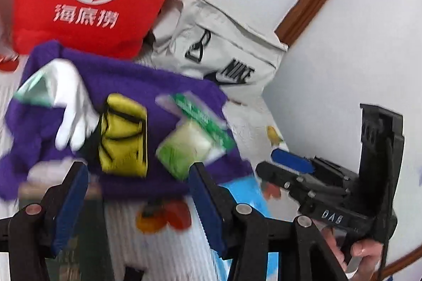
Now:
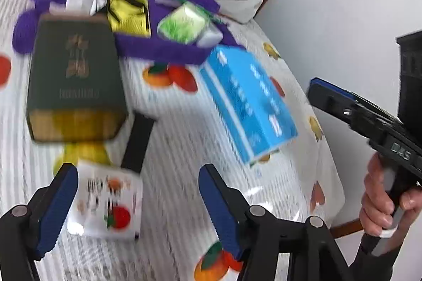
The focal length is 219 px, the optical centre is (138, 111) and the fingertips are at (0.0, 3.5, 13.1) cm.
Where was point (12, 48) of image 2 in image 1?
out of view
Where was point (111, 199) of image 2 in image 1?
out of view
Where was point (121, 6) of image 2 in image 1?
[115, 126]
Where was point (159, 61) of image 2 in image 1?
[154, 197]
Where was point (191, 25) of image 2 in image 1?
[193, 155]
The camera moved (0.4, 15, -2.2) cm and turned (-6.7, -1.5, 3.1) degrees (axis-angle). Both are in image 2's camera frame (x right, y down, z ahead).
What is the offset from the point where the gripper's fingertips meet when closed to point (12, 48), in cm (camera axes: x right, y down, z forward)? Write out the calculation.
Match in image 1: out of view, so can't triangulate
Depth: about 22.4 cm
Right of the camera: about -15.0 cm
Down from the camera: about -7.5 cm
From the fingertips = (right, down, depth) - fingertips = (-15.0, -7.5, 22.4) - (0.0, 3.5, 13.1) = (-15.0, -11.0, 9.3) cm
Would the fingertips close on that exact spot? no
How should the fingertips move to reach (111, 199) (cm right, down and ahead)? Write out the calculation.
Match in image 1: out of view, so can't triangulate
Depth: about 18.2 cm
Right of the camera: about -2.4 cm
Down from the camera: about 7.8 cm
From the fingertips = (right, down, depth) - fingertips = (-2.4, 7.8, 18.2) - (0.0, 3.5, 13.1) = (-2.4, 4.3, 5.1) cm
Would the fingertips close on that exact spot? no
